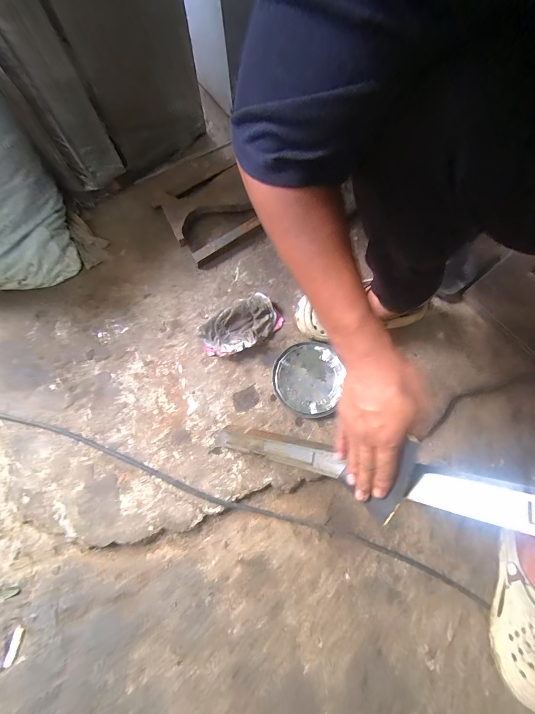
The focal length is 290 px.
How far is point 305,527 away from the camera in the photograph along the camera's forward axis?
53.1 centimetres

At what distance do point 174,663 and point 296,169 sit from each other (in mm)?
723

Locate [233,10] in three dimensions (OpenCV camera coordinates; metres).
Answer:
(-0.061, -0.620, 0.534)

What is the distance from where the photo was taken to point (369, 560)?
1.690ft

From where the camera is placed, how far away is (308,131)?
0.198 meters

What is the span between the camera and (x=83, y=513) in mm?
542

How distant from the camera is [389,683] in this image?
45.7 centimetres

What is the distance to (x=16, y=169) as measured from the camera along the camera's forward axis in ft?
1.929

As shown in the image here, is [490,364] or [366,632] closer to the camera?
[366,632]

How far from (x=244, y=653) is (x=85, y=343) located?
26.01 inches

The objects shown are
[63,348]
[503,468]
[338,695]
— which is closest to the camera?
[338,695]

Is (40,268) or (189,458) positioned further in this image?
(40,268)

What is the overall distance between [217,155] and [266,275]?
1.295 feet

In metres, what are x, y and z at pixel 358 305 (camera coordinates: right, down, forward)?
(0.084, -0.046, 0.265)

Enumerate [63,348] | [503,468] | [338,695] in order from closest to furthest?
[338,695] < [503,468] < [63,348]

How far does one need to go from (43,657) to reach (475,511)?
0.712 metres

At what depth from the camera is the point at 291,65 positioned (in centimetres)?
17.5

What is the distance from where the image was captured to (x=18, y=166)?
23.25 inches

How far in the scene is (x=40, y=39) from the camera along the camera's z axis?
19.51 inches

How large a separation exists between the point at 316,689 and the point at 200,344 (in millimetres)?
631

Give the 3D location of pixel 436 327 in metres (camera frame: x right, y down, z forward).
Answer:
(0.370, -0.065, 0.628)

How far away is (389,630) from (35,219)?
106.0cm

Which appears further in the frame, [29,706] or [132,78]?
[132,78]
